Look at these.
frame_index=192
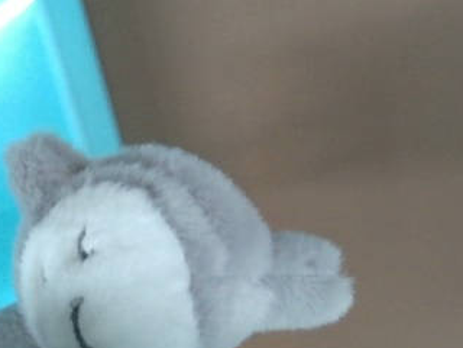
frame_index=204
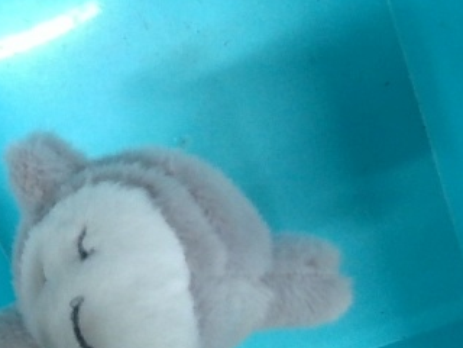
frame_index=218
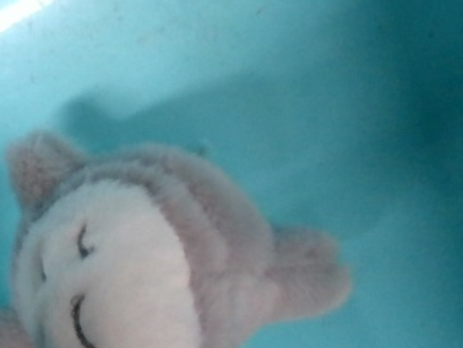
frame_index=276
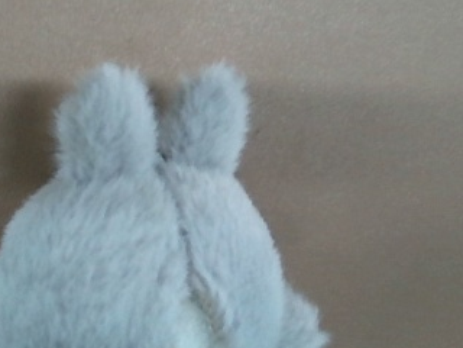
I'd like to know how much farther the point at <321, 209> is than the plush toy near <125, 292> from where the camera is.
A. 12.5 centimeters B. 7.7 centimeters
B
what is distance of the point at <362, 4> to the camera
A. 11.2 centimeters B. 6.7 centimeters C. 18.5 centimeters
C
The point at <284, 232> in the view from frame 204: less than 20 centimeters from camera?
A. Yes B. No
B
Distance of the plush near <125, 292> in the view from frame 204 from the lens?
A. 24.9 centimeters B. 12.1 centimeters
B
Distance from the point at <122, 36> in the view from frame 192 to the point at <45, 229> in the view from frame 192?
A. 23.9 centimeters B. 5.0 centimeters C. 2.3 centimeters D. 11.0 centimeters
A
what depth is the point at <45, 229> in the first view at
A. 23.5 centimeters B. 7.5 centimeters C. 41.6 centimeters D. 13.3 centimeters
D
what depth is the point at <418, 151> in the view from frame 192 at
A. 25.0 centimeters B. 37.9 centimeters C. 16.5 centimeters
B
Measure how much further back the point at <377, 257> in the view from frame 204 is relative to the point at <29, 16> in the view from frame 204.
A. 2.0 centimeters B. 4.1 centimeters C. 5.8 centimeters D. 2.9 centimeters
C
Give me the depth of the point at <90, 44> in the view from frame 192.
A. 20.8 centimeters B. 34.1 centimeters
B
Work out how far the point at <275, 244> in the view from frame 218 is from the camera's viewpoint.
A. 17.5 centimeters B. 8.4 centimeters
A
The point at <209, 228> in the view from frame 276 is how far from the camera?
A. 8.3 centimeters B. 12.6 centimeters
B
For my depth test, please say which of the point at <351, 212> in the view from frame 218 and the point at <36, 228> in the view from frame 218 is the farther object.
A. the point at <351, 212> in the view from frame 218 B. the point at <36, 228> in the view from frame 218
A
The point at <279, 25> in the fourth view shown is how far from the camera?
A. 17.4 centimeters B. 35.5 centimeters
A
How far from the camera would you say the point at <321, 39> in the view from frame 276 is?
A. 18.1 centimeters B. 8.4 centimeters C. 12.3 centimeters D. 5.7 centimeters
A
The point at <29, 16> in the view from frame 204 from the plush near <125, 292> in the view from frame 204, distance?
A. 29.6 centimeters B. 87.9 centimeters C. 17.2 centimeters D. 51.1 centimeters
C
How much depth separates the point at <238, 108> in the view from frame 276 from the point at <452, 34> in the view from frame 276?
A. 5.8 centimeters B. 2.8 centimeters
A
